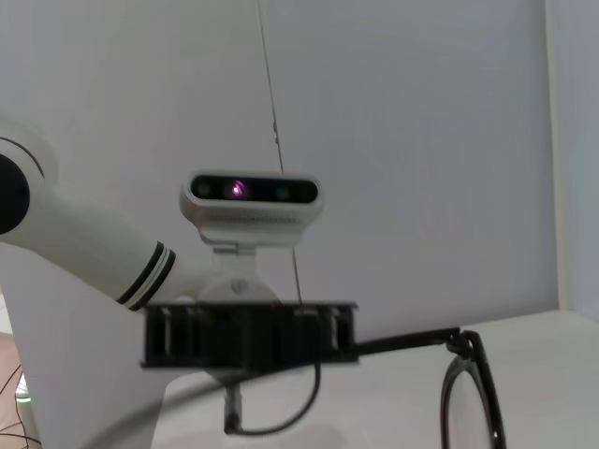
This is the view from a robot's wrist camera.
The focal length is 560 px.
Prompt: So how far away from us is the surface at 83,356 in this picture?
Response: Approx. 79.5 centimetres

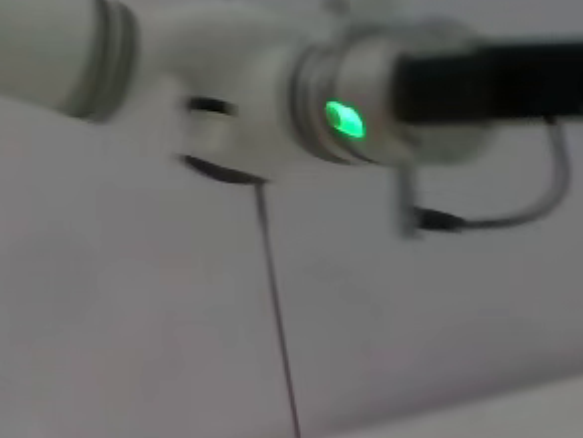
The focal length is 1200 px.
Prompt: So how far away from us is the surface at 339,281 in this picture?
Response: Approx. 88.8 centimetres

